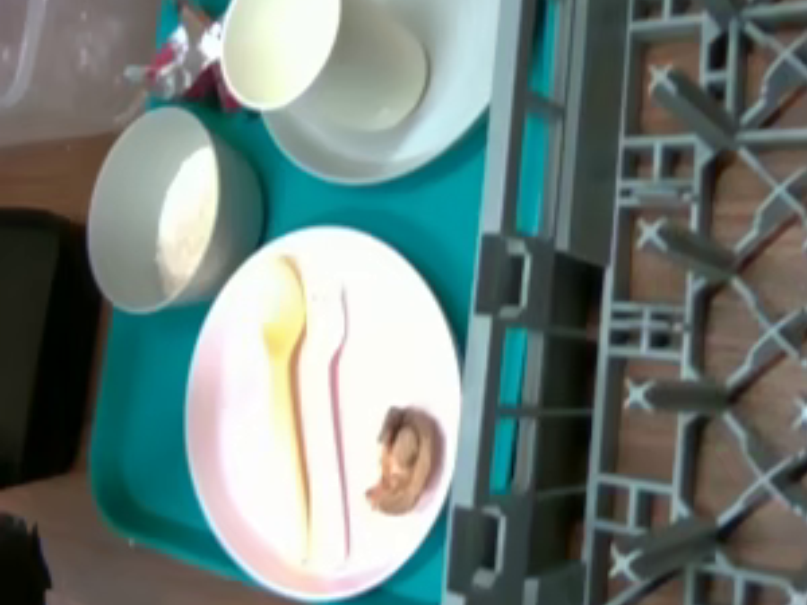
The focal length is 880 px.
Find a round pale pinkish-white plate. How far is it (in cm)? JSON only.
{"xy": [399, 350], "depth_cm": 44.0}
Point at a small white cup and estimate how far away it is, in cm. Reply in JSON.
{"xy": [324, 55], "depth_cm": 38.8}
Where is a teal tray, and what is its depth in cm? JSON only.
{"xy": [418, 211], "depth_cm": 45.3}
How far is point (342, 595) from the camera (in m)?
0.425
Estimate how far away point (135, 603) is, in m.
0.531
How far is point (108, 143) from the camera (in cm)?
62.3
